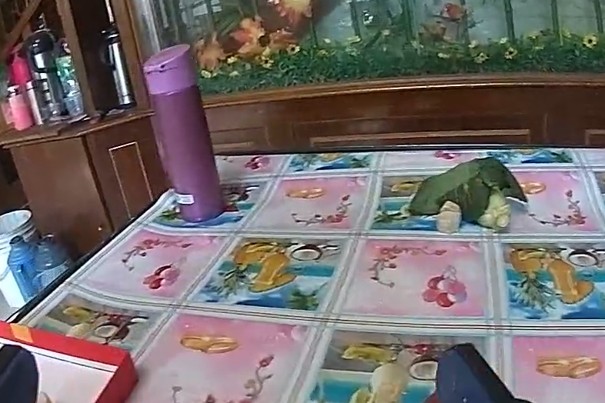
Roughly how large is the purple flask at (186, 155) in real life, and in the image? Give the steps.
True size ≈ 22.4 cm
Endpoints: (164, 50), (201, 222)
Size in pixels = √((201 − 164)² + (222 − 50)²) = 176 px
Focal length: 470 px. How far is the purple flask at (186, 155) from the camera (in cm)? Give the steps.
Distance from the camera = focal length × true size / size in pixels = 470 × 22.4 / 176 = 59.8 cm
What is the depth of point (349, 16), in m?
1.30
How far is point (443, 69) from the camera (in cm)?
123.9
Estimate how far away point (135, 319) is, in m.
0.44
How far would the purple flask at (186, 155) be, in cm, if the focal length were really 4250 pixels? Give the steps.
Distance from the camera = focal length × true size / size in pixels = 4250 × 22.4 / 176 = 540.9 cm
